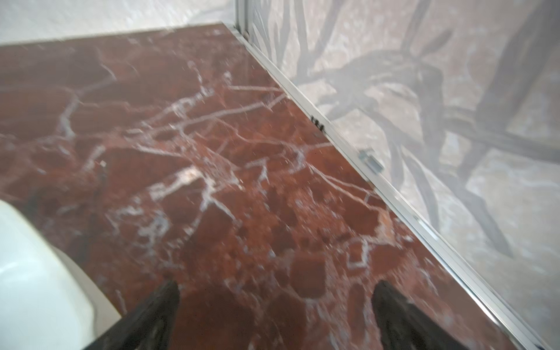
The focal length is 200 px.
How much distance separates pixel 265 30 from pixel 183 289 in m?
0.463

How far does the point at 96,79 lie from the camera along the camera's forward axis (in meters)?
0.274

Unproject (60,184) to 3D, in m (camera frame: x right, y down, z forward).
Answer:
(-0.201, 0.007, 0.186)

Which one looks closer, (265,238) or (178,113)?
(265,238)

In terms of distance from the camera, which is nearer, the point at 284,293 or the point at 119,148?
the point at 284,293

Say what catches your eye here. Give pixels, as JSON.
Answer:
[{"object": "white tray", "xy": [36, 273]}]

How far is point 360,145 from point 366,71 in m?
0.098

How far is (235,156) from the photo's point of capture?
0.746 ft

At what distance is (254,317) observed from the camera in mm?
145

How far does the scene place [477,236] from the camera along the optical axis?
0.711 ft

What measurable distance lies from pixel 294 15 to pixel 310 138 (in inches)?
9.08

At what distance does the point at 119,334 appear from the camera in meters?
0.063

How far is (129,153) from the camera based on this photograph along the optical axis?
0.214m

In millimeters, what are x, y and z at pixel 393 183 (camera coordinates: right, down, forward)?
(171, 10, 281)

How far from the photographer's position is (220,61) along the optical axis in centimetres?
33.3

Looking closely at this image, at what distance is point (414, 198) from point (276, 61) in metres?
0.355

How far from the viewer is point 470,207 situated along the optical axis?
0.707ft

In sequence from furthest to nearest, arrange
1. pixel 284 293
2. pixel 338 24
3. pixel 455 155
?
pixel 338 24, pixel 455 155, pixel 284 293
